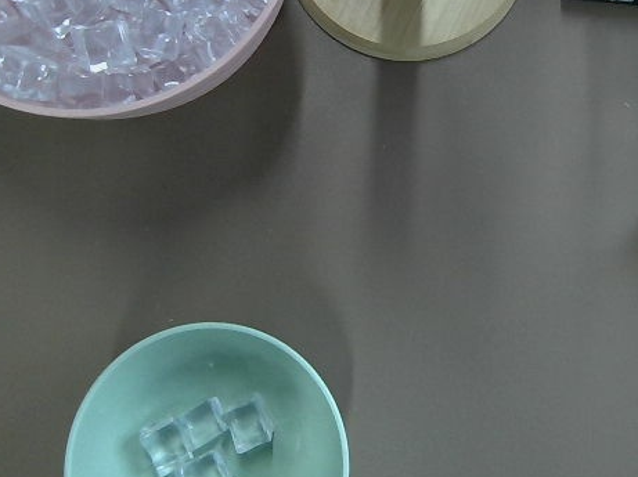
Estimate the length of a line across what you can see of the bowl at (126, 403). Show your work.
Real size ~ 13.0 cm
Opposite edges: (74, 420), (342, 420)
Size in the image = 342 - 74 = 268 px
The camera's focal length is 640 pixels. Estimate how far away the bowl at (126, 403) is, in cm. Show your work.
Distance = focal length * real size / size in the image = 640 * 13.0 / 268 = 31.0 cm
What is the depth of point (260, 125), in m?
0.388
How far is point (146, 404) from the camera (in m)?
0.350
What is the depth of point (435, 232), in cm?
38.2
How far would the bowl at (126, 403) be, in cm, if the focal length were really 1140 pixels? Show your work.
Distance = focal length * real size / size in the image = 1140 * 13.0 / 268 = 55.3 cm
